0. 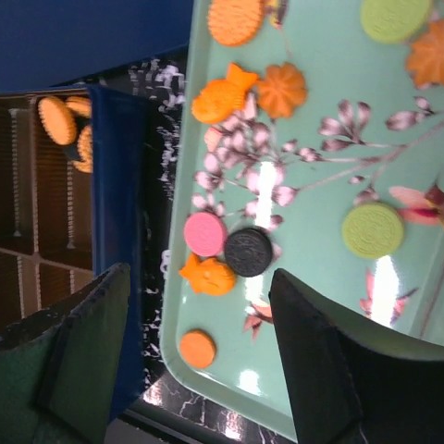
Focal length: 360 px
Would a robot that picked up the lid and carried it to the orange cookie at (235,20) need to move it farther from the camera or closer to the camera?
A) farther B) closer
B) closer
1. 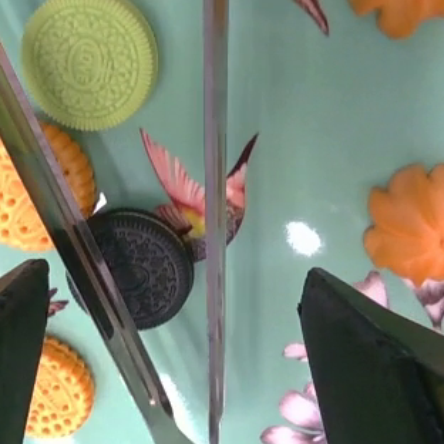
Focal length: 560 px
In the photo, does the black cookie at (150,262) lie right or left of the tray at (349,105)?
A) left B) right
A) left
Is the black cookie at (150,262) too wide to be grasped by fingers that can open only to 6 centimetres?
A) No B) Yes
A) No
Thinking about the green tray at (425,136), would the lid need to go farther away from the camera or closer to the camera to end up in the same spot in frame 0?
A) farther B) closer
B) closer
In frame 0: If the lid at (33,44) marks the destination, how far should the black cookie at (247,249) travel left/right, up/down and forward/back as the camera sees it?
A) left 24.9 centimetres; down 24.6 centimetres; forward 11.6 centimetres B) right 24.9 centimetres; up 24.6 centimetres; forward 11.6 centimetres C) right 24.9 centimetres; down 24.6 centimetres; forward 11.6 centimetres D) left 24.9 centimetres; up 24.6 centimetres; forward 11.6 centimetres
D) left 24.9 centimetres; up 24.6 centimetres; forward 11.6 centimetres
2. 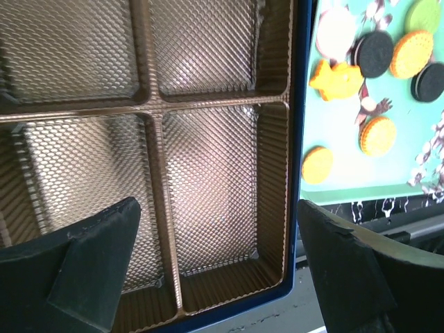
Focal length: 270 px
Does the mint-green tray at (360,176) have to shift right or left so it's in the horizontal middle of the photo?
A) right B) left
B) left
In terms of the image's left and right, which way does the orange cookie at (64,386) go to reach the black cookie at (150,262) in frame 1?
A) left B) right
B) right
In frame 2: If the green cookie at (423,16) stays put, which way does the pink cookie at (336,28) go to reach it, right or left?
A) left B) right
B) right
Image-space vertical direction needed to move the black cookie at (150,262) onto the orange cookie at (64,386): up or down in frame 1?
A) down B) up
A) down
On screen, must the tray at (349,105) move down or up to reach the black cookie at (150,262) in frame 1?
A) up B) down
B) down
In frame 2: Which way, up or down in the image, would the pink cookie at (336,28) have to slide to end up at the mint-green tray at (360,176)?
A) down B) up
A) down
